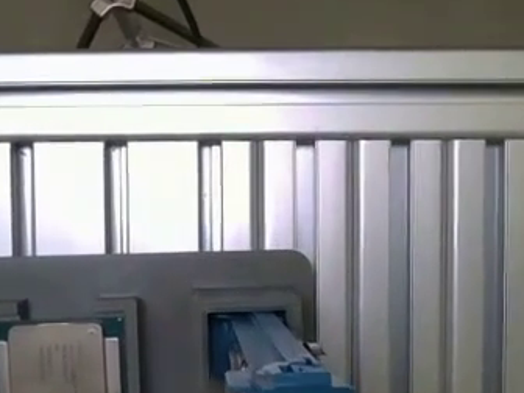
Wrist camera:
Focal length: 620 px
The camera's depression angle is 83 degrees.
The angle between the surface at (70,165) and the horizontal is 0 degrees.
